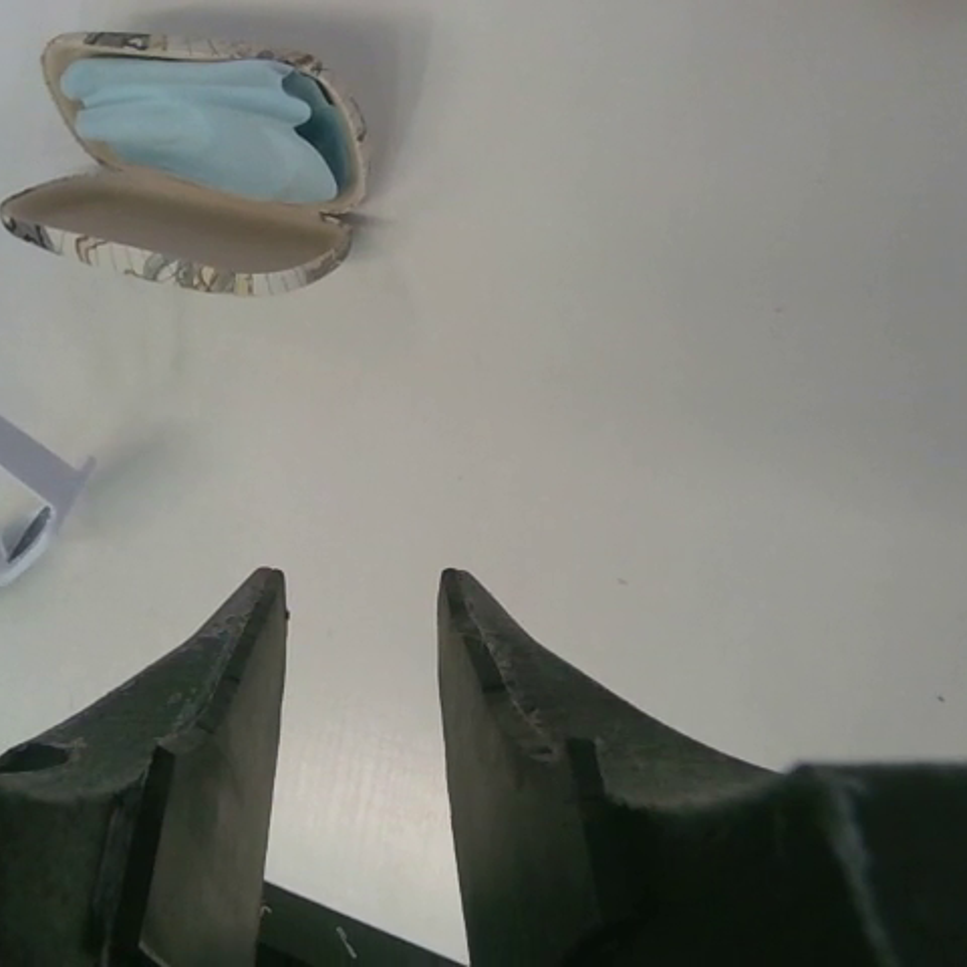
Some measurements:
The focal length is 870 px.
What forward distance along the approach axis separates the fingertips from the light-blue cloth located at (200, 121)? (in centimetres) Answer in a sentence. The approach-axis offset between the TCP and the light-blue cloth located at (200, 121) is 23.8 cm.
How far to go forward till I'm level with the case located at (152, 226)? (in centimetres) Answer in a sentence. Looking down the gripper's axis, the fingertips are behind the case located at (152, 226) by 20.8 cm.
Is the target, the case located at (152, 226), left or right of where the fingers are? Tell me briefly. The case located at (152, 226) lies to the gripper's left.
